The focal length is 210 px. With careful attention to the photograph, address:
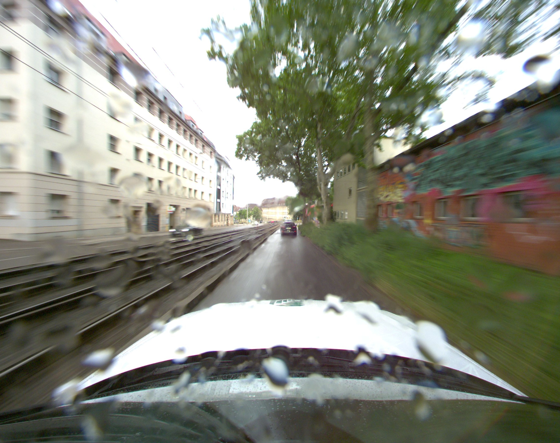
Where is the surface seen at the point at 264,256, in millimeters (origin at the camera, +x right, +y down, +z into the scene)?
(-849, 1557, 9147)

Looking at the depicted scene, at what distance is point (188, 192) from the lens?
35.4m

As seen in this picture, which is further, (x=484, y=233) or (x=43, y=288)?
(x=484, y=233)

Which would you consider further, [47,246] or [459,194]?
[47,246]

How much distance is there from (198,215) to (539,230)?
40867 mm

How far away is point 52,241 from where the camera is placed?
14237 mm

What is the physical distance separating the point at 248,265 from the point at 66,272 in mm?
5438

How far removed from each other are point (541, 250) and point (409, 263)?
426 centimetres

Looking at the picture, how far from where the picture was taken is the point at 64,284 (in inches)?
194

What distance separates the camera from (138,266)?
714 cm

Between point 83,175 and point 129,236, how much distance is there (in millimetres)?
5887

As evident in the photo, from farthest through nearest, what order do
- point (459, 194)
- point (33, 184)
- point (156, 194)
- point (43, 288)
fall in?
point (156, 194), point (33, 184), point (459, 194), point (43, 288)

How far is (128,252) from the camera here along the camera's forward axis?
32.2ft

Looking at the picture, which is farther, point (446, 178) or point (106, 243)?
point (106, 243)

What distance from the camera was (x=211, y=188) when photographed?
148 ft

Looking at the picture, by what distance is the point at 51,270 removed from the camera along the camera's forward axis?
6376 mm

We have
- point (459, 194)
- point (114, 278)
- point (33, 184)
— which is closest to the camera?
point (114, 278)

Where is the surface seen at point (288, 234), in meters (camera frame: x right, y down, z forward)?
(0.53, 1.61, 23.69)

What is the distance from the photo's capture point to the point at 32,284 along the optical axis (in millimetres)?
4818

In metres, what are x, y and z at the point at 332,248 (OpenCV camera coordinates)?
(1.87, 1.07, 8.07)

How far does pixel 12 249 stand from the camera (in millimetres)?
10929

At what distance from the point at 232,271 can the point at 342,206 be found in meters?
25.1

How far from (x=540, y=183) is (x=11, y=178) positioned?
2528 centimetres
